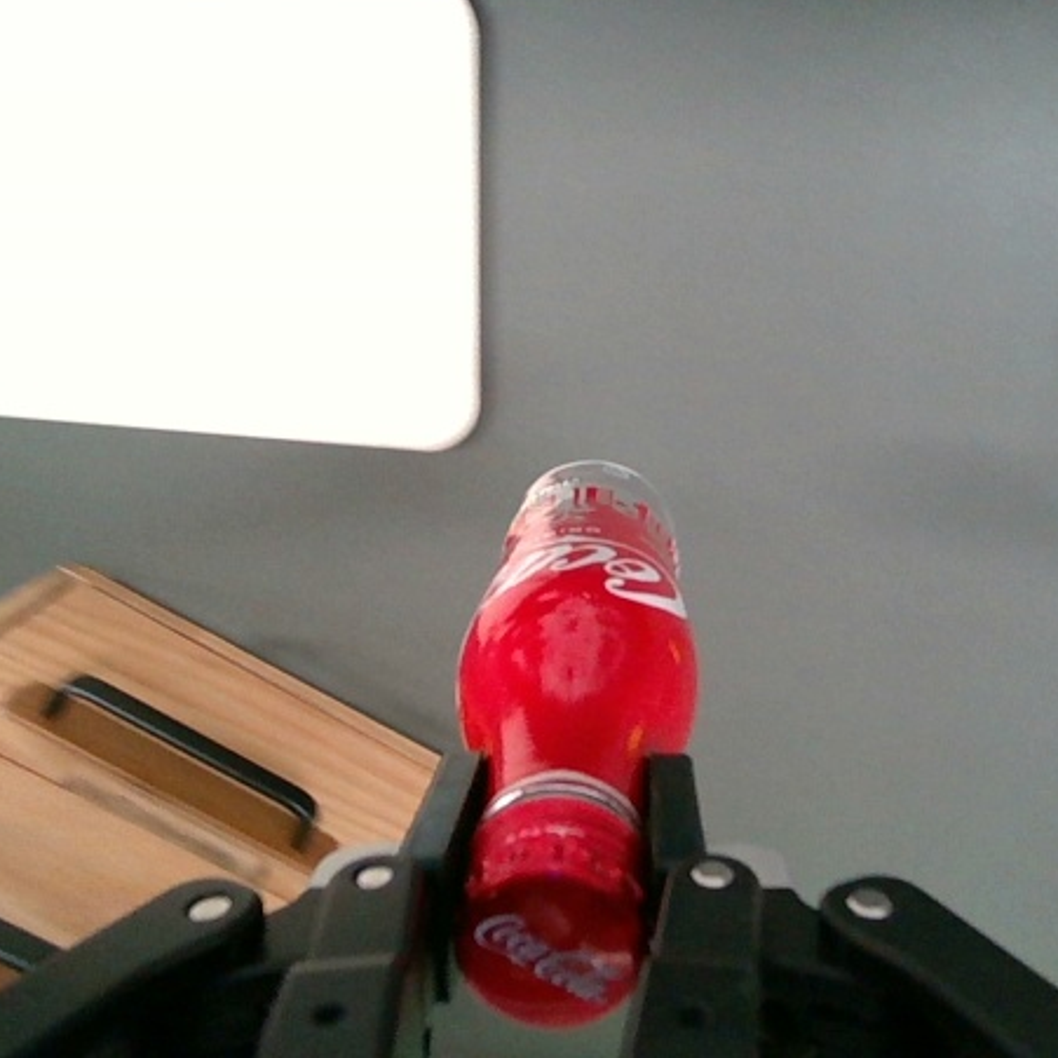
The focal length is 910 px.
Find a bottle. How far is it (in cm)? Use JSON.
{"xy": [580, 662], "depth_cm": 16.1}
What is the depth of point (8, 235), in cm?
53.1
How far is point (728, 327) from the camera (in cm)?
52.0
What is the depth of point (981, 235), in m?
0.49
